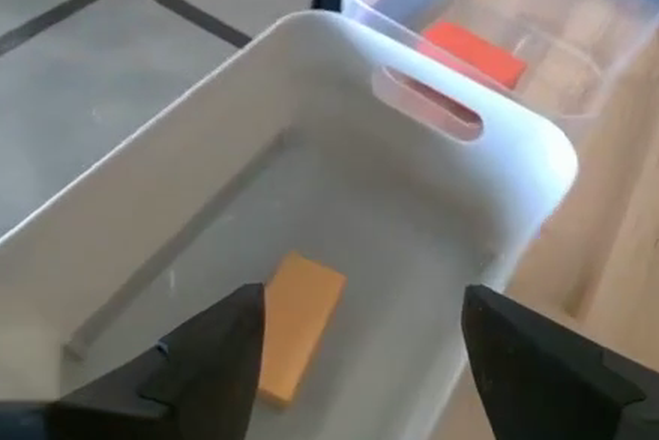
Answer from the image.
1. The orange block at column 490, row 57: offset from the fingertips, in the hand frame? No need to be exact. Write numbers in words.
Nine centimetres right, five centimetres up and twenty-one centimetres forward
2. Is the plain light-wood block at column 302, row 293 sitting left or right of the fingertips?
Left
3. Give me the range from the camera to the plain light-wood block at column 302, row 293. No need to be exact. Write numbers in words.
Twenty-two centimetres
